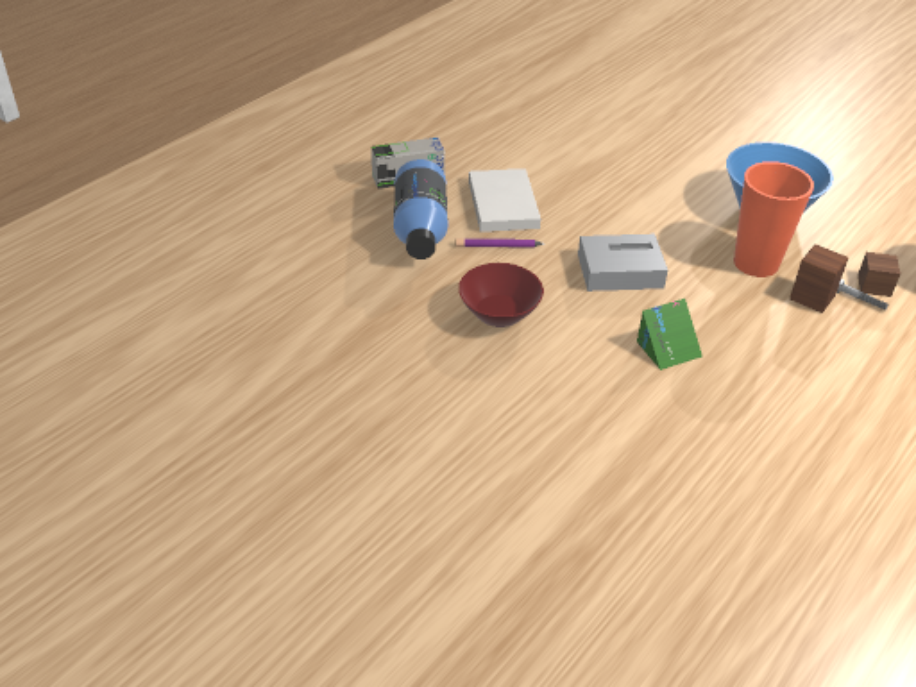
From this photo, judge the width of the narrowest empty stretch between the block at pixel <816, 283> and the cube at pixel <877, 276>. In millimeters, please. 29 millimetres
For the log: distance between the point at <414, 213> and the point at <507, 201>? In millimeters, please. 130 millimetres
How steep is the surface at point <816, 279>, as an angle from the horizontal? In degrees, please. 90 deg
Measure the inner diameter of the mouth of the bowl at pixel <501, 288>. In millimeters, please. 78 millimetres
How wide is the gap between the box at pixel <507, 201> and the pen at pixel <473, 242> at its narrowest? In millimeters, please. 20 millimetres
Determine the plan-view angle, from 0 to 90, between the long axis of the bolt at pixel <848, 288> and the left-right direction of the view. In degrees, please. 39 deg
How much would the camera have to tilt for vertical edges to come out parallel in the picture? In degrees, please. 43 deg
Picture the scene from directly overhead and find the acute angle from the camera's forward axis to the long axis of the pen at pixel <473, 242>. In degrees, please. 88 deg
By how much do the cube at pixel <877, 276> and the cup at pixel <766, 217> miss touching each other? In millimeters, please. 77 millimetres
